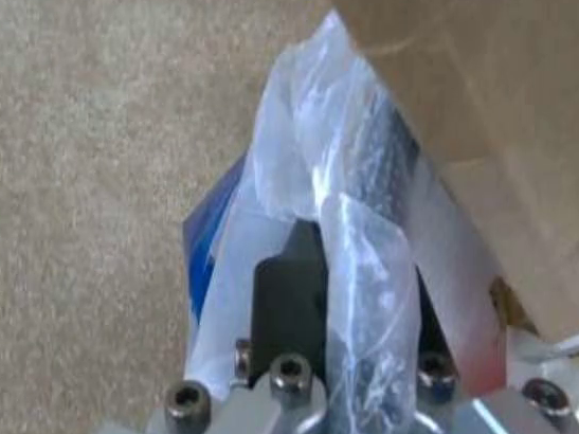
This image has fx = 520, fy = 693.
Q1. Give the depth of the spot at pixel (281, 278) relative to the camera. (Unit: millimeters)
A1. Its depth is about 118 mm.

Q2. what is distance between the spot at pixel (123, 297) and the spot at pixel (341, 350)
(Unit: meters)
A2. Estimated: 0.389 m.

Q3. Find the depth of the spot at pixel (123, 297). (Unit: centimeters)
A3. About 45.6 cm from the camera.

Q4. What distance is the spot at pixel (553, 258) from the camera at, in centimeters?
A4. 12.4 cm, roughly.

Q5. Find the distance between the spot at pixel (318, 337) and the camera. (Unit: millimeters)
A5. 108 mm from the camera.

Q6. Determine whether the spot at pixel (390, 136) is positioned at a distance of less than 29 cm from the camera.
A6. yes

